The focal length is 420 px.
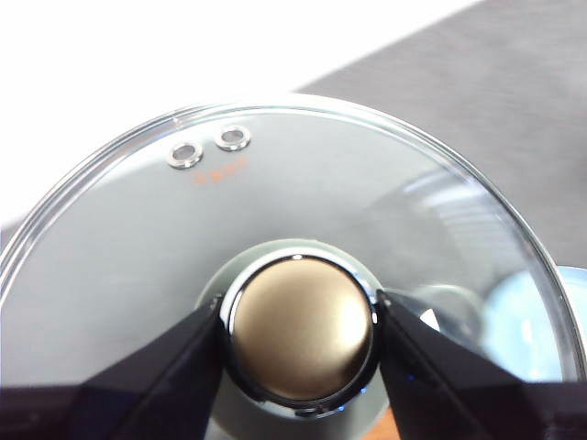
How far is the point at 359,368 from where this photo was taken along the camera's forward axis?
0.106 meters

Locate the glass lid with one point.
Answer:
[303, 248]

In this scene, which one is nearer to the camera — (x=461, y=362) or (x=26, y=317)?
(x=461, y=362)

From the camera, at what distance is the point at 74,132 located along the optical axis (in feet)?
2.057

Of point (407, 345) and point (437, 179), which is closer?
point (407, 345)

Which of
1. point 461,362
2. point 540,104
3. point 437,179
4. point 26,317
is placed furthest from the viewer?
point 540,104

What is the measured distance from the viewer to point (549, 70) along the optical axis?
2.339 ft

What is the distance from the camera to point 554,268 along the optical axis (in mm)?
175

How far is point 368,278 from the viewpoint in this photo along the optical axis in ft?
0.395

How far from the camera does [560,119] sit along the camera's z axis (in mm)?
652

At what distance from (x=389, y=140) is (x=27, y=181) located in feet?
2.114

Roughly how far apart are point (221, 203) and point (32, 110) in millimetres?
536

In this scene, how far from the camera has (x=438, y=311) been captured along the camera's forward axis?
0.559 ft

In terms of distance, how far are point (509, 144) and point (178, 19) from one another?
0.517 metres

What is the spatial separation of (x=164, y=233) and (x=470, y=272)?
0.131m

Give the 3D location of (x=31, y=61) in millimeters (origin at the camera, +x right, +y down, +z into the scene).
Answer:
(-342, -202, 531)

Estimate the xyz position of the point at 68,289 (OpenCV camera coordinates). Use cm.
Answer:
(-9.1, 2.7, 16.5)

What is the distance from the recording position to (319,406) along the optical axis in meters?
0.103
